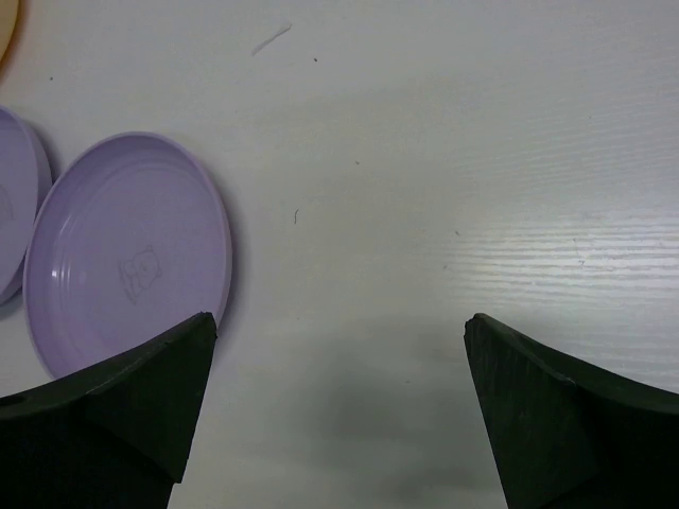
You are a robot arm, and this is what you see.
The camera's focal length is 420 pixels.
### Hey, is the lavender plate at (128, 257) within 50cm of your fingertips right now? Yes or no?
Yes

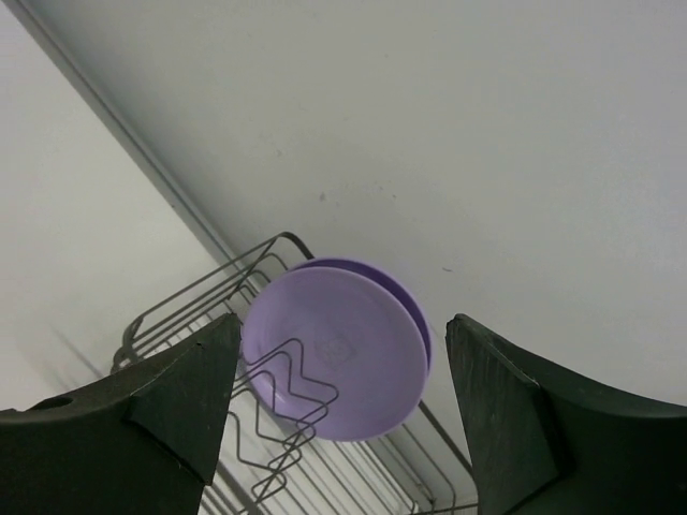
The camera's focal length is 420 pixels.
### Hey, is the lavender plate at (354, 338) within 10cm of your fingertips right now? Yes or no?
No

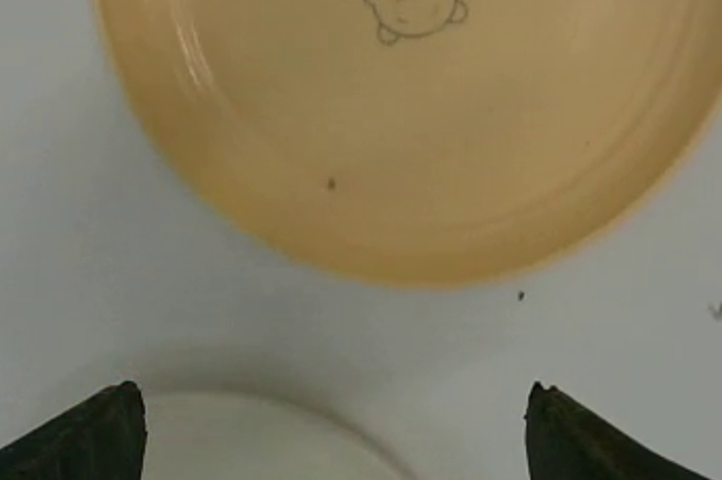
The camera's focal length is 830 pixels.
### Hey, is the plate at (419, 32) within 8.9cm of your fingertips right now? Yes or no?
No

